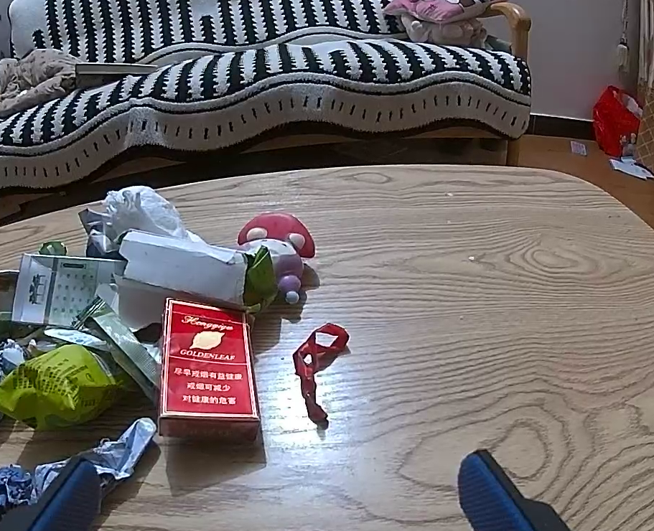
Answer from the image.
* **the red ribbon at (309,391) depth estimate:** 0.258 meters
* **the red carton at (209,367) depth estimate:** 0.237 meters
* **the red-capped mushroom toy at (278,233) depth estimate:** 0.339 meters
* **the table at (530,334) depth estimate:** 0.296 meters
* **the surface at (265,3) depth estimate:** 1.309 meters
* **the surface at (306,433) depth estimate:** 0.237 meters
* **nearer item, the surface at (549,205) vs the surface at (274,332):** the surface at (274,332)
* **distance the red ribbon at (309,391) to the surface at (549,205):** 0.358 meters
